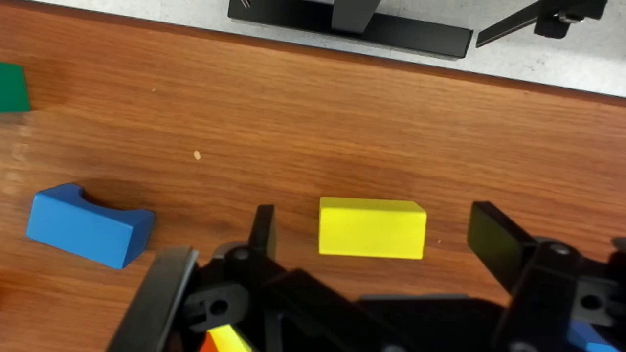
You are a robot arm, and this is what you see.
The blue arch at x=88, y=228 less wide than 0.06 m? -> yep
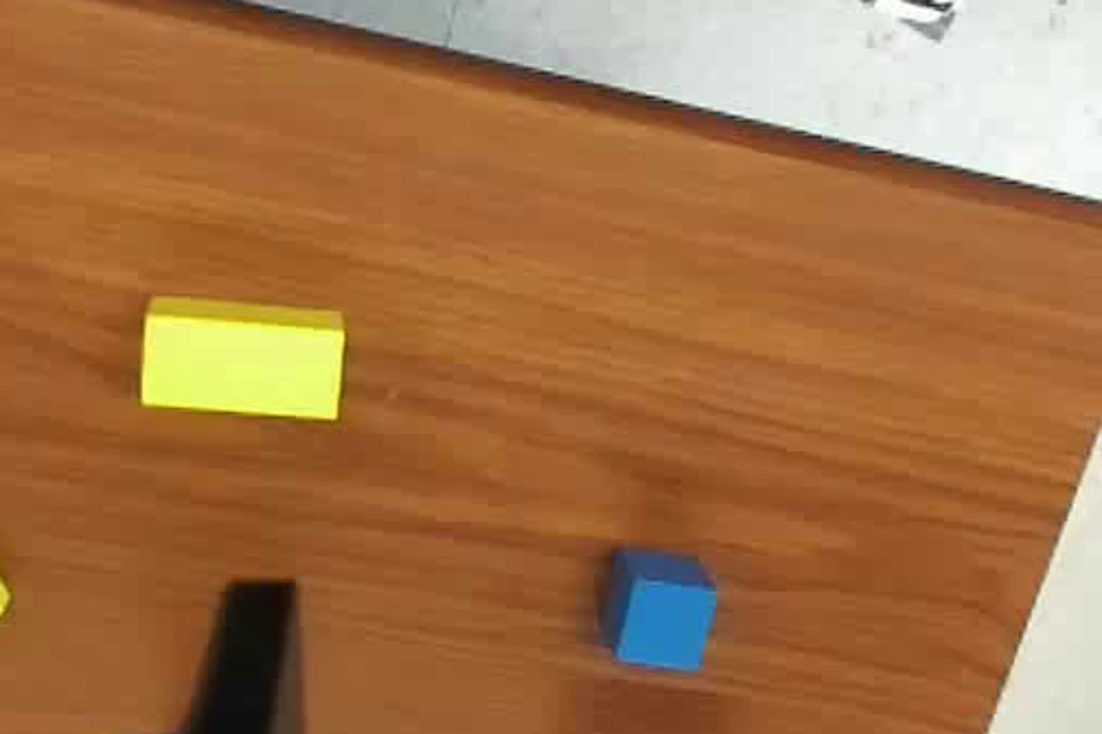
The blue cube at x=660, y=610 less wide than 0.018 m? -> nope
